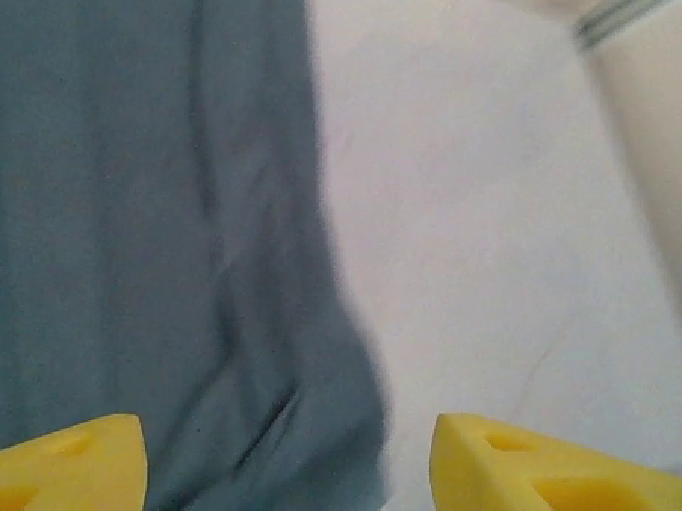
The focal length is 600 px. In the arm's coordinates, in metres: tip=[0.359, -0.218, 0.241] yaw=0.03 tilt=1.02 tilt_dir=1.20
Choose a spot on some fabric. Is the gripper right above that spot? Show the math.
Fabric: at (124, 257)
Going straight down, the gripper lands at: (25, 487)
Error right in the picture ~ 0.033 m
Error up in the picture ~ 0.118 m
Picture right, in the arm's axes = (cos(yaw), sin(yaw)) = (cos(0.03), sin(0.03)) = (1.000, 0.030)
Picture up, in the arm's axes = (-sin(yaw), cos(yaw)) = (-0.030, 1.000)
Move = error right * picture right + error up * picture up = 0.033 * (1.000, 0.030) + 0.118 * (-0.030, 1.000) = (0.029, 0.119) m
Target = tip + move = (0.359, -0.218) + (0.029, 0.119) = (0.388, -0.099) m
Length of the move = sqrt(0.029**2 + 0.119**2) = 0.122 m
Lined up (within 0.02 m)? 0.122 >= 0.02, so no
